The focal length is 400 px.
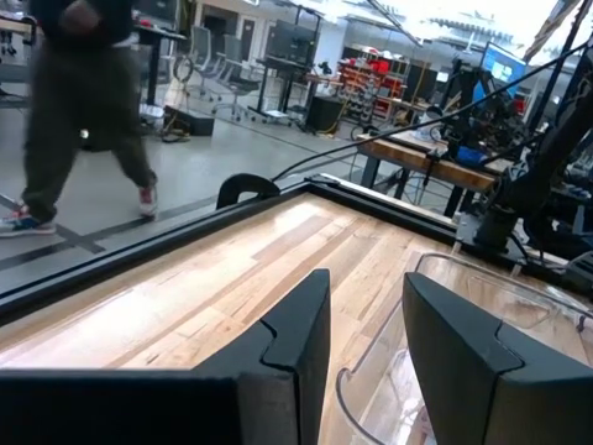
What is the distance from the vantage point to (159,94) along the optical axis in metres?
4.54

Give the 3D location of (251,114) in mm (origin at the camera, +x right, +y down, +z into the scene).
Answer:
(-541, -1323, 4983)

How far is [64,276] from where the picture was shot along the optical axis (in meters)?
0.37

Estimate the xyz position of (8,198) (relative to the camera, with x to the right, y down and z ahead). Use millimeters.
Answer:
(-1691, -141, 2496)

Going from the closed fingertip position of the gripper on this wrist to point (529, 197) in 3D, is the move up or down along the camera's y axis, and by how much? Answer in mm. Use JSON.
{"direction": "up", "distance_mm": 62}

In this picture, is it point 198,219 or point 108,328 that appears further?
point 198,219

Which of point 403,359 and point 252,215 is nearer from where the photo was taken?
point 403,359

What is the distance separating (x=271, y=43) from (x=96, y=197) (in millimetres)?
2924

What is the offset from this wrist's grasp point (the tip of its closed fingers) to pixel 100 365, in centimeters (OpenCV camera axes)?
(-16.4, 8.6, 19.9)

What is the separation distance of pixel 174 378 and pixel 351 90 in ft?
16.32

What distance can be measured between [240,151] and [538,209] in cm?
412.1

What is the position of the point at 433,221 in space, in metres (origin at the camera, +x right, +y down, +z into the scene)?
(0.281, -0.001, 0.802)

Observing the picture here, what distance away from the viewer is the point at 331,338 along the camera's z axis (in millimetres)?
393

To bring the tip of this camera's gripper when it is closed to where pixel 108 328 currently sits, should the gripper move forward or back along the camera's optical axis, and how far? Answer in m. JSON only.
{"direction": "forward", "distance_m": 0.236}

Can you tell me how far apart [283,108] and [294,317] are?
5.11 meters

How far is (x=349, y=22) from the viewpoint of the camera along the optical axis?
14.859 ft

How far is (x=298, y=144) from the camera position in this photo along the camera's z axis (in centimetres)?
505.0

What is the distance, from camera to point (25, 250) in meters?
2.06

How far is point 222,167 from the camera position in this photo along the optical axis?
13.041ft

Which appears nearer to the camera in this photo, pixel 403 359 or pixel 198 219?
pixel 403 359

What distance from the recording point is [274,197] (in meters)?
0.71

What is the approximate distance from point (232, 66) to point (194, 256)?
185.21 inches

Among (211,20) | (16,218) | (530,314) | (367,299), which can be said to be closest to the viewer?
(367,299)

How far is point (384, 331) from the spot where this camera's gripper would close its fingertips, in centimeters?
33.4

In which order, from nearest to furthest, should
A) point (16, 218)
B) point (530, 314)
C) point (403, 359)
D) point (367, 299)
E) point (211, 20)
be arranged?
point (403, 359) → point (367, 299) → point (530, 314) → point (16, 218) → point (211, 20)

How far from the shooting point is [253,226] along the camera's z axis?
0.60 meters

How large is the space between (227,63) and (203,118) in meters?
0.71
